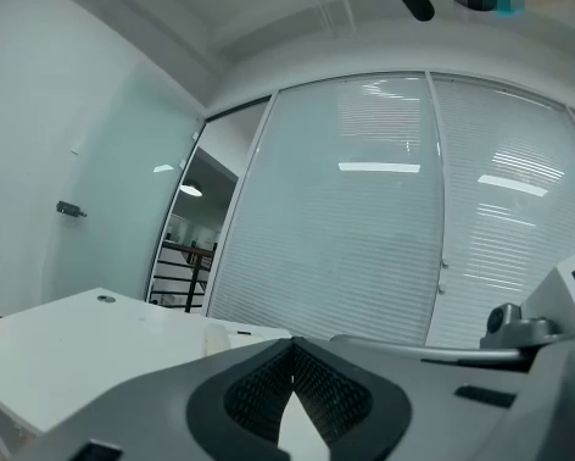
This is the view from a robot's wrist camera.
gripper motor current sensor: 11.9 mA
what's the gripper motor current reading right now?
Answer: 11.9 mA
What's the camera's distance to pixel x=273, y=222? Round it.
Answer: 91 centimeters.
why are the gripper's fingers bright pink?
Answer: they're not pink, they're black
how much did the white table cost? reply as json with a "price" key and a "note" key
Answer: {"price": null, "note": "can't tell the price from a photo"}
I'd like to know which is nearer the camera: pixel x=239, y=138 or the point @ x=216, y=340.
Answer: The point @ x=216, y=340.
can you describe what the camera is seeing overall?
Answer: it's a low, upward-looking view of an indoor room with a white tabletop and big glass panels with blinds behind them. there's a glass door standing open on the left, with dark railings visible through the doorway. the gripper's dark ridged fingers poke in at the bottom.
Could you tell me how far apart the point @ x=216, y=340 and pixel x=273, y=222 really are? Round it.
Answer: 65 centimeters.
